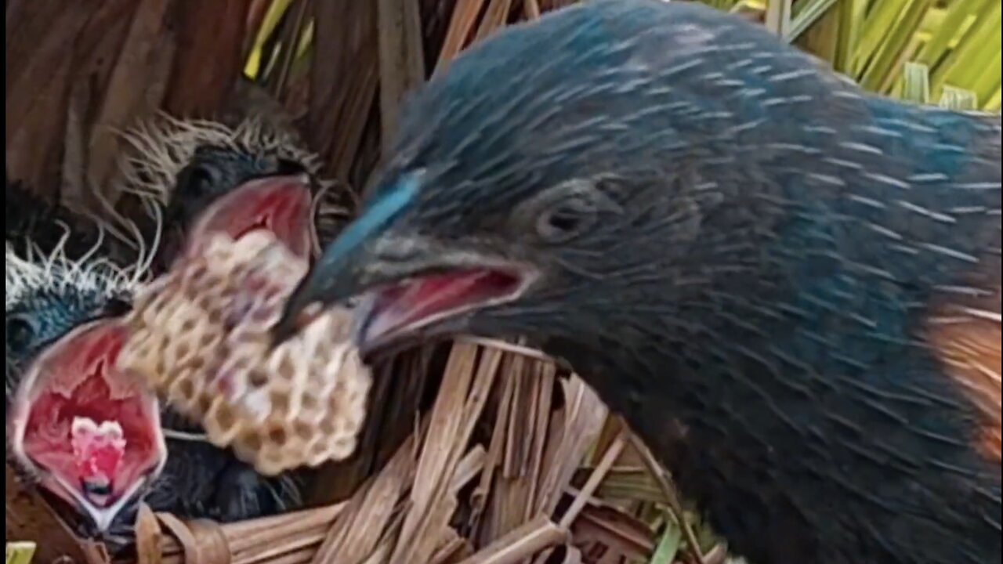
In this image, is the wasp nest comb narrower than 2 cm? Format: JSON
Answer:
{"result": false}
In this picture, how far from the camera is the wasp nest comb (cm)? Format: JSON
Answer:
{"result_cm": 39.8}
